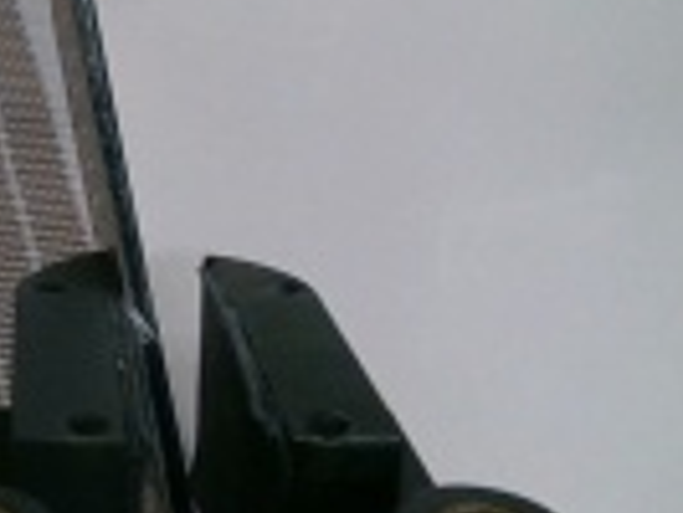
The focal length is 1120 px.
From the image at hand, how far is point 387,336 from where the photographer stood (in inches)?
5.95

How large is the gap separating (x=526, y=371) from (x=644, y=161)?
1.74 inches

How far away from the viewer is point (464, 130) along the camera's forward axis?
0.572 feet

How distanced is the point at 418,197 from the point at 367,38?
0.082 feet

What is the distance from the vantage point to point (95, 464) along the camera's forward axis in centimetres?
7.4

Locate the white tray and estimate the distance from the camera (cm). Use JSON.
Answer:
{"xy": [516, 187], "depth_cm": 17.6}

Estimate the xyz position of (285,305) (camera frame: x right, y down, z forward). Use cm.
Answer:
(-0.5, 0.4, 9.7)

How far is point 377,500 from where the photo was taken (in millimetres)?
79

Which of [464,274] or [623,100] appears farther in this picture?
[623,100]

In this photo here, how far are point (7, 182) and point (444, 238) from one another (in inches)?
3.77

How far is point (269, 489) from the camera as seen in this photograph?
0.261 feet

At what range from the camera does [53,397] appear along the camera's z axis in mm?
78

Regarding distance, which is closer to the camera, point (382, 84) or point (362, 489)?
point (362, 489)

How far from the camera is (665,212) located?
18.9cm

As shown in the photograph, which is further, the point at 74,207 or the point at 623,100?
the point at 74,207

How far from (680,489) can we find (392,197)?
60mm

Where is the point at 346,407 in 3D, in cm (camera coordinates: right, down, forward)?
(0.0, 1.1, 8.2)

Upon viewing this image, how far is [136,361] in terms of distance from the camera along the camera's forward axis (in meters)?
0.09
